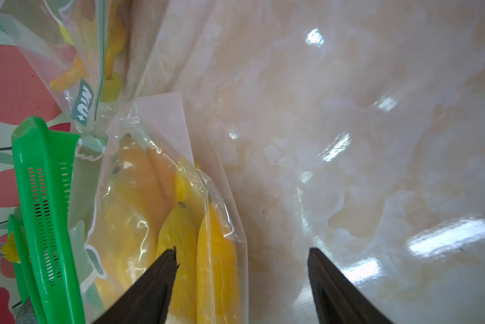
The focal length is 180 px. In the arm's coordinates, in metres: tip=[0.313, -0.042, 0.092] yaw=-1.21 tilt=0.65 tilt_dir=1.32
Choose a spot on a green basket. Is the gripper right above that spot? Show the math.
Green basket: at (43, 149)
Spot straight below the gripper: (287, 208)
Gap right in the picture ≈ -0.293 m
Gap up in the picture ≈ 0.043 m
Picture right, in the arm's axes = (cos(yaw), sin(yaw)) = (cos(-1.21), sin(-1.21)) = (0.353, -0.936)
Picture up, in the arm's axes = (-sin(yaw), cos(yaw)) = (0.936, 0.353)
Move = gap right × picture right + gap up × picture up = -0.293 × (0.353, -0.936) + 0.043 × (0.936, 0.353) = (-0.063, 0.289) m
Target = tip + move = (0.313, -0.042) + (-0.063, 0.289) = (0.250, 0.247) m
Length of the move = √((-0.063)² + 0.289²) = 0.296 m
Lined up (within 0.02 m)? 0.296 ≥ 0.02, so no
